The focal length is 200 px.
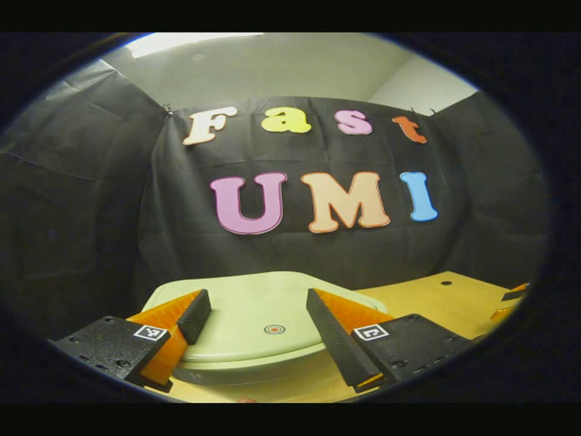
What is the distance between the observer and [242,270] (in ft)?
2.458

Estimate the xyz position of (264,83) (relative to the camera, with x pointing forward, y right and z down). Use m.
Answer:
(1.789, -0.237, -1.892)

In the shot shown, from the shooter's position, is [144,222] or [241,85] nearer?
[144,222]

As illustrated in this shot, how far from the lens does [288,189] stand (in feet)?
2.604

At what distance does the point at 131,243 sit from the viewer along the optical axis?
0.648 metres

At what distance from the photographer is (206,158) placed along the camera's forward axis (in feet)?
2.660

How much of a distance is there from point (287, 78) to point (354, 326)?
2.631 metres

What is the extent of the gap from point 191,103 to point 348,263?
2.681m

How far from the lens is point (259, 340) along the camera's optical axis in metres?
0.106

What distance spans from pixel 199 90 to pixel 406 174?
2431 mm

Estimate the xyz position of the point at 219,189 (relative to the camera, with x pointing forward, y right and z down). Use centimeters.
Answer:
(78.5, -30.6, -14.5)

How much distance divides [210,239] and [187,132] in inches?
27.34

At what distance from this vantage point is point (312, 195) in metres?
0.790

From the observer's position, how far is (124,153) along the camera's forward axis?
57.1 cm

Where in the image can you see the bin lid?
(261, 309)

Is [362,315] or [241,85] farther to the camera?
[241,85]

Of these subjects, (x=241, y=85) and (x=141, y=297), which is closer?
(x=141, y=297)

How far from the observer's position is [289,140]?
0.857 meters
